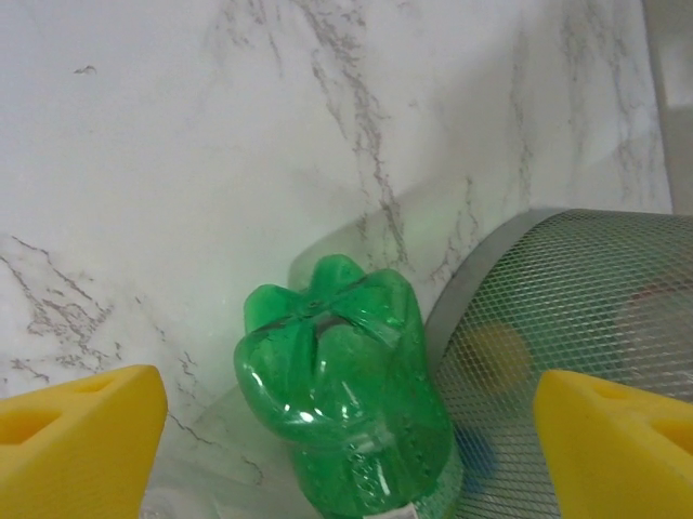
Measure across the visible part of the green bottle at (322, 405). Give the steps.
Real size ≈ 5.3 cm
Edges: (262, 422), (428, 376)
Size in the image = √((428 - 262)² + (422 - 376)²) = 172 px
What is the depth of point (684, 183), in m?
0.369
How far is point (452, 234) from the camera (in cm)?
21.0
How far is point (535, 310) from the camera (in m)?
0.177
